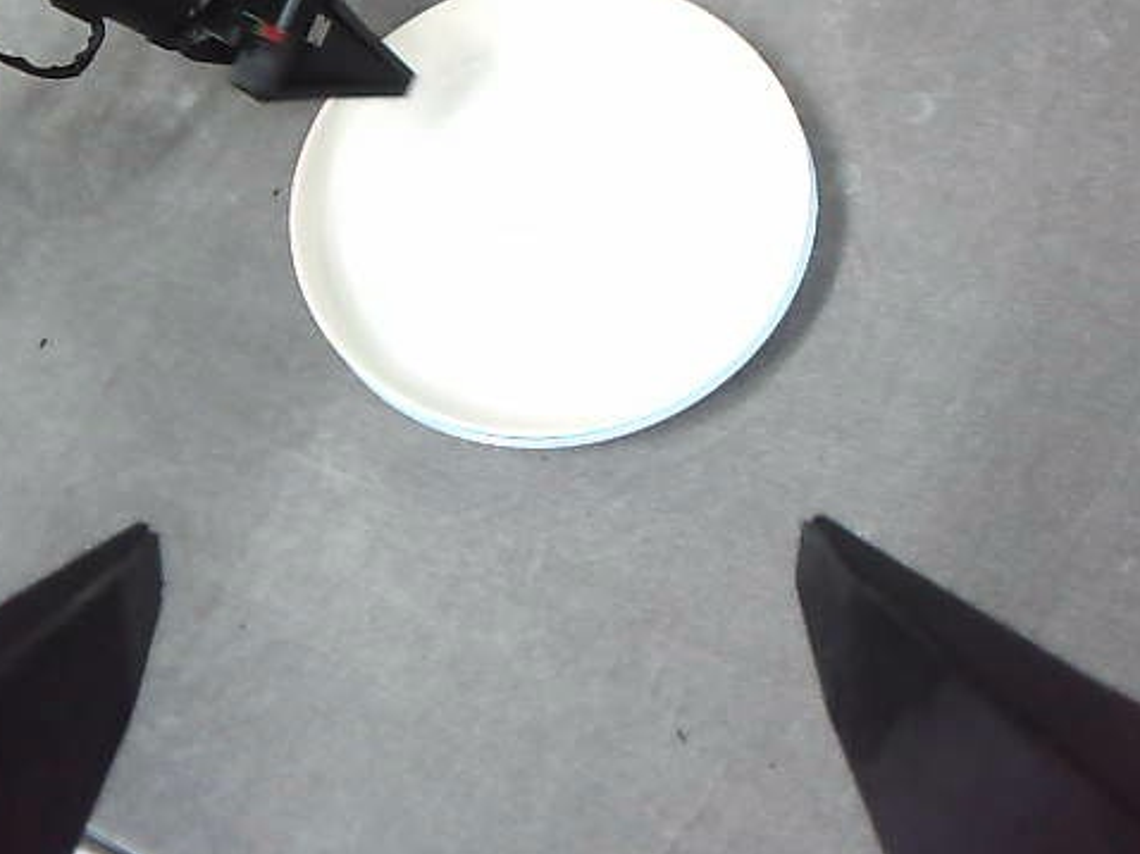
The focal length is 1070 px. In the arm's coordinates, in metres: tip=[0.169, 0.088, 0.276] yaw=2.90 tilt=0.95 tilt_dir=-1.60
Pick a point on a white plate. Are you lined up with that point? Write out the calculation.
White plate: at (547, 246)
Going straight down, the gripper lands at: (707, 812)
Offset right in the image ≈ -0.041 m
Offset up in the image ≈ 0.208 m
Image right, in the arm's axes = (cos(yaw), sin(yaw)) = (cos(2.90), sin(2.90)) = (-0.971, 0.239)
Image up, in the arm's axes = (-sin(yaw), cos(yaw)) = (-0.239, -0.971)
Move = offset right × image right + offset up × image up = -0.041 × (-0.971, 0.239) + 0.208 × (-0.239, -0.971) = (-0.010, -0.212) m
New position = tip + move = (0.169, 0.088) + (-0.010, -0.212) = (0.159, -0.124) m
Length of the move = √((-0.010)² + (-0.212)²) = 0.212 m
Lined up (within 0.02 m)? 0.212 ≥ 0.02, so no
